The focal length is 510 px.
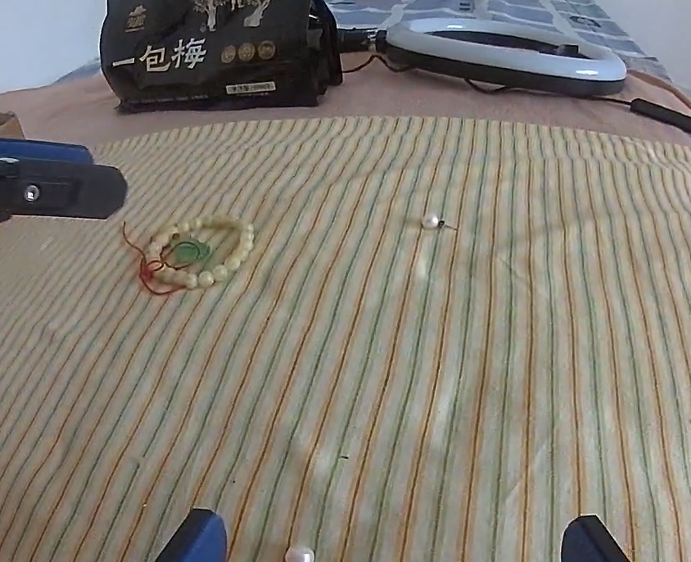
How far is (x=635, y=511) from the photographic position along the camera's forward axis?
5.27 inches

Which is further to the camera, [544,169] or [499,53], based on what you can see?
[499,53]

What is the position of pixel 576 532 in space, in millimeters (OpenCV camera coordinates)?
(49, 51, 88)

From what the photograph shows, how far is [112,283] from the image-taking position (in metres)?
0.251

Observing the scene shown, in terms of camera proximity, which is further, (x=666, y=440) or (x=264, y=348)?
(x=264, y=348)

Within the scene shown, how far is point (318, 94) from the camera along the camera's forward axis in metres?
0.414

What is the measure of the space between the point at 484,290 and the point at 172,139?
0.285 m

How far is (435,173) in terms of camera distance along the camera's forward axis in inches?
11.57

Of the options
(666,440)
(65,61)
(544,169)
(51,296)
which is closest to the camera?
(666,440)

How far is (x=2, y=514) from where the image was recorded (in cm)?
15.4

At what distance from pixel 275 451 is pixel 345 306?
74mm

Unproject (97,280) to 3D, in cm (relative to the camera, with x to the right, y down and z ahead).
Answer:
(-13.7, -0.5, 25.5)

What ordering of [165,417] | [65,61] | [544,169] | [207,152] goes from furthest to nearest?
[65,61] → [207,152] → [544,169] → [165,417]

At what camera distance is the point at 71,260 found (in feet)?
0.899

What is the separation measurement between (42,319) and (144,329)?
74mm

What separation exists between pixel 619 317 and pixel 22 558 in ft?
0.877

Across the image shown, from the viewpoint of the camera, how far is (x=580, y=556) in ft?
0.276

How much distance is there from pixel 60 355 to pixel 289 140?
21.3 cm

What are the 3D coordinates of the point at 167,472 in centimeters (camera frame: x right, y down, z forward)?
(-6.6, 6.7, 16.6)

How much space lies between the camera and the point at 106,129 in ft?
1.469

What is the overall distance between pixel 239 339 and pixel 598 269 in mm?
171

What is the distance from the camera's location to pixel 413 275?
0.230 m

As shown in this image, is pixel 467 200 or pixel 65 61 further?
pixel 65 61
